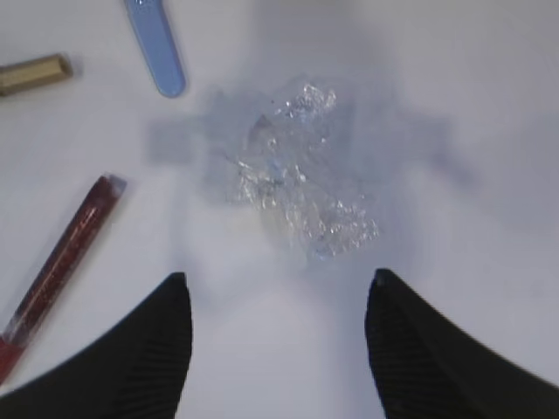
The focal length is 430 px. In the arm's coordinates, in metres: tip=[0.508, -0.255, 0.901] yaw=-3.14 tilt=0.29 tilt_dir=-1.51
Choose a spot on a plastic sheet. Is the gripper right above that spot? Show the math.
Plastic sheet: at (293, 183)
Going straight down, the gripper lands at: (276, 210)
Offset right in the image ~ 0.010 m
Offset up in the image ~ 0.014 m
Image right, in the arm's axes = (cos(yaw), sin(yaw)) = (cos(-3.14), sin(-3.14)) = (-1.000, -0.002)
Image up, in the arm's axes = (-sin(yaw), cos(yaw)) = (0.002, -1.000)
Move = offset right * image right + offset up * image up = 0.010 * (-1.000, -0.002) + 0.014 * (0.002, -1.000) = (-0.010, -0.014) m
Target = tip + move = (0.508, -0.255) + (-0.010, -0.014) = (0.498, -0.269) m
Length of the move = sqrt((-0.010)**2 + (-0.014)**2) = 0.017 m
Lined up (within 0.02 m)? 0.017 < 0.02, so yes
